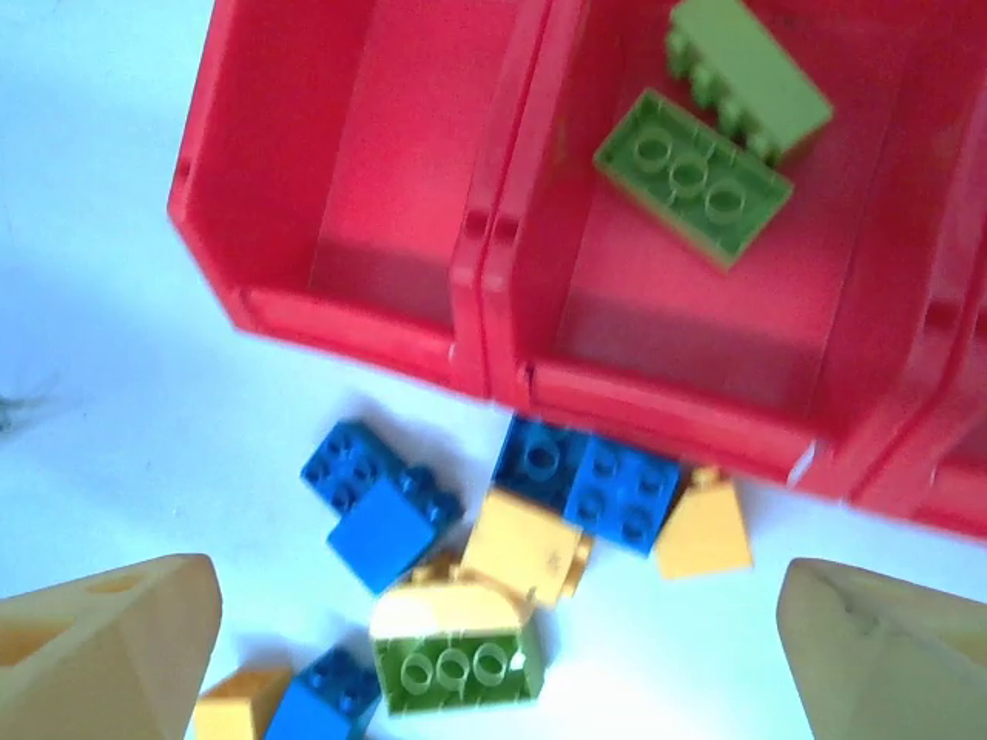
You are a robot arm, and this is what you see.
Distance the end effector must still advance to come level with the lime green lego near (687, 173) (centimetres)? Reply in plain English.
Along the tool axis, the lime green lego near (687, 173) sits beyond the tool tip by 15.7 cm.
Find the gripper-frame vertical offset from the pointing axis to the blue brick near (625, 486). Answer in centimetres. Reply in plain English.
In the gripper frame, the vertical correction needed to align with the blue brick near (625, 486) is 5.6 cm down.
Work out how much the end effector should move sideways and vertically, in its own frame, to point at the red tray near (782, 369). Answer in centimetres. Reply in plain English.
In the tool frame, pointing the fingers straight at the red tray near (782, 369) calls for a shift of 10.6 cm to the right and 2.8 cm down.
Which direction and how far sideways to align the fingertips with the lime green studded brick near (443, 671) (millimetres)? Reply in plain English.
To be in line with the lime green studded brick near (443, 671), the fingertips should slide 21 mm to the left.
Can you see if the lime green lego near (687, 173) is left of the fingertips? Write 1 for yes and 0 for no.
0
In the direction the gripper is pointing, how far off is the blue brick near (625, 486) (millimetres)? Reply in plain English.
The forward offset of the blue brick near (625, 486) from the gripper's fingertips along the gripper's axis is 99 mm.
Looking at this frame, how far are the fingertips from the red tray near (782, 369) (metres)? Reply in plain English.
The gap from the gripper tips to the red tray near (782, 369) is around 0.172 m.
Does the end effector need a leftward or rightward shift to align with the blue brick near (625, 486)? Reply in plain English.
Aligning the TCP with the blue brick near (625, 486) requires a shift to the right.
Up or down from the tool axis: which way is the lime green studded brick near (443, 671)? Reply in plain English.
In the gripper's own frame, the vertical direction toward the lime green studded brick near (443, 671) is down.
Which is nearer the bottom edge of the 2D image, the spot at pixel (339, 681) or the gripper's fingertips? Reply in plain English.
The spot at pixel (339, 681) is nearer the bottom of the 2D image than the gripper's fingertips.
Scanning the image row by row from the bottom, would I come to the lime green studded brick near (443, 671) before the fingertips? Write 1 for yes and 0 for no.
1.
